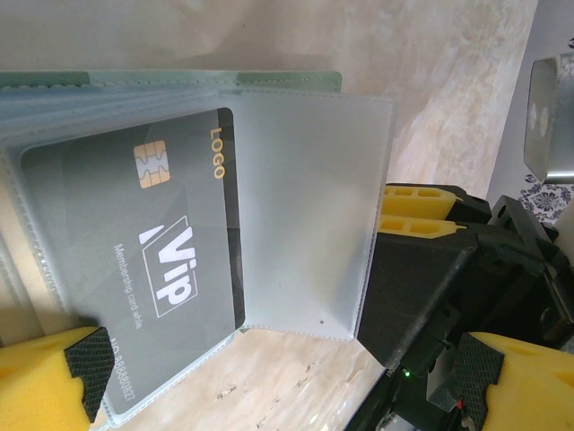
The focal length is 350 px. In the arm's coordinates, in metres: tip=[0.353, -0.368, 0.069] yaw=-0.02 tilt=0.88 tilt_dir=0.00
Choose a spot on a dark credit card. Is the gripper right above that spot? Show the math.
Dark credit card: pixel (153, 252)
Where the gripper would land: (193, 289)
Error right in the picture ≈ -0.011 m
Error up in the picture ≈ 0.019 m
Picture right, in the arm's axes = (cos(yaw), sin(yaw)) = (cos(-0.02), sin(-0.02)) = (1.000, -0.020)
Picture up, in the arm's axes = (-sin(yaw), cos(yaw)) = (0.020, 1.000)
Move = error right * picture right + error up * picture up = -0.011 * (1.000, -0.020) + 0.019 * (0.020, 1.000) = (-0.011, 0.019) m
Target = tip + move = (0.353, -0.368) + (-0.011, 0.019) = (0.342, -0.349) m
Distance to move = sqrt((-0.011)^2 + 0.019^2) = 0.022 m
Lined up (within 0.02 m)? 0.022 >= 0.02, so no
